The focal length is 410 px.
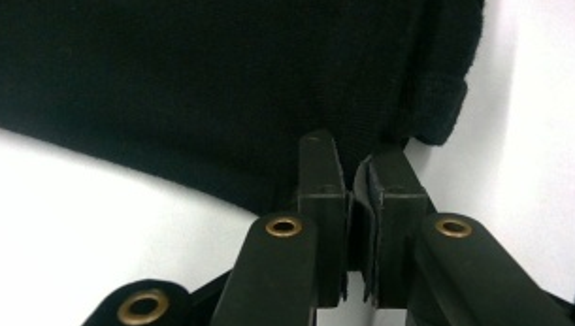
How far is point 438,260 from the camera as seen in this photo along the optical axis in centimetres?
6.5

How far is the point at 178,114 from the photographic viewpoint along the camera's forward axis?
0.140 meters

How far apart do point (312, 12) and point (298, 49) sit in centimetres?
1.5

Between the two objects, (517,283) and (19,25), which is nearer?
(517,283)

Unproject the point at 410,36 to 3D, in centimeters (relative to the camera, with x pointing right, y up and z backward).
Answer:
(3.7, 3.8, -12.2)

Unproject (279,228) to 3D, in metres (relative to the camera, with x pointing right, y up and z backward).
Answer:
(-0.001, -0.013, -0.078)

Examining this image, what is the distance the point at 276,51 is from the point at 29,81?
0.296 feet

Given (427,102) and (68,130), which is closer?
(427,102)

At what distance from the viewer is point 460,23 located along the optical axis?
11.9cm

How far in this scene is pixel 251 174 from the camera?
125 mm

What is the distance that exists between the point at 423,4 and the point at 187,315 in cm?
11.3

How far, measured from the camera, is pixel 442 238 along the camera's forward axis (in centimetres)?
7.0

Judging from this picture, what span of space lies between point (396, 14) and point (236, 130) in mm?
62

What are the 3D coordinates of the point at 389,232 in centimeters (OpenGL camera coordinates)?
(2.1, -1.4, -8.0)

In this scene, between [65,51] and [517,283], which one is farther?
[65,51]

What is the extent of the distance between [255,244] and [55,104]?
115mm

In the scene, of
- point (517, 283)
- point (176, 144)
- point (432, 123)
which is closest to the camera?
point (517, 283)

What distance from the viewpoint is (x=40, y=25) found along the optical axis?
0.516 feet

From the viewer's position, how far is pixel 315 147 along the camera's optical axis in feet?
0.334

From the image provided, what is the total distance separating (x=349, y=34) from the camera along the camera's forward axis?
0.429 ft

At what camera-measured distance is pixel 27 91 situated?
15.3 cm

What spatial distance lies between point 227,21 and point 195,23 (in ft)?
0.038

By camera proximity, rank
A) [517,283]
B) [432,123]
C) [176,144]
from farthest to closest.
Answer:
[176,144] → [432,123] → [517,283]
